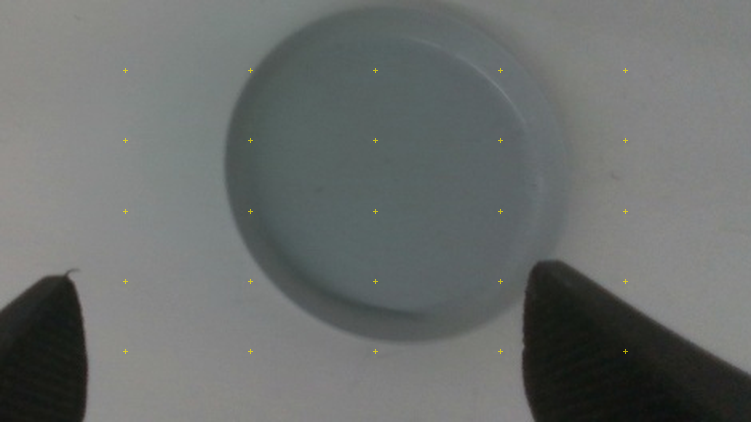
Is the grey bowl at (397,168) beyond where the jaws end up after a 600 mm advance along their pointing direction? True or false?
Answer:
False
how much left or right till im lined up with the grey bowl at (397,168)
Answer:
59 mm right
